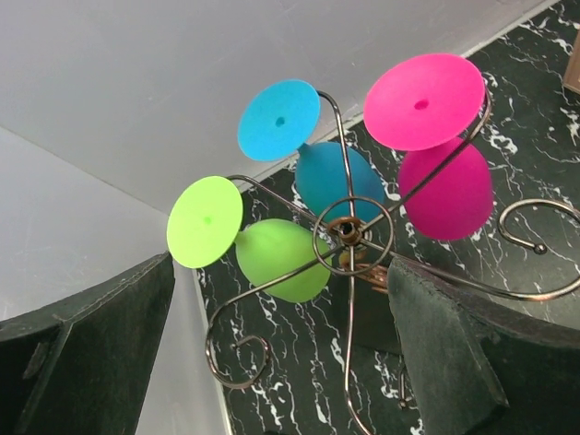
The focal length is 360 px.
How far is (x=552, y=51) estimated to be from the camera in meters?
0.564

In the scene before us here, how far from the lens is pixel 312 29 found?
53.8cm

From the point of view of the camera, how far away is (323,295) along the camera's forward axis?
0.574m

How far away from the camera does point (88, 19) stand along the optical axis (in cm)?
43.3

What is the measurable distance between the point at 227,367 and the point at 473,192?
47.4 centimetres

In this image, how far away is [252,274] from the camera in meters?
0.345

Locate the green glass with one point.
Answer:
[270, 257]

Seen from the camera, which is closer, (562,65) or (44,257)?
(44,257)

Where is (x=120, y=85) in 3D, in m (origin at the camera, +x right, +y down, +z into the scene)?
(-0.243, -0.190, 0.510)

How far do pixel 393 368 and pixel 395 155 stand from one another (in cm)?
33.5

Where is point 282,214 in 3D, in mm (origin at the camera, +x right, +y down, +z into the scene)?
(-14, -6, 666)

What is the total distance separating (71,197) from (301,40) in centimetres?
42.7

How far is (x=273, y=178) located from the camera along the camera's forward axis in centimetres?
70.8

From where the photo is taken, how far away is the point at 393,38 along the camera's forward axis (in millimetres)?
588

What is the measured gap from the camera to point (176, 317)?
0.631 m

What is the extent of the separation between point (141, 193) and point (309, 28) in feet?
1.396

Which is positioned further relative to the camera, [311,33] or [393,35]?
[393,35]
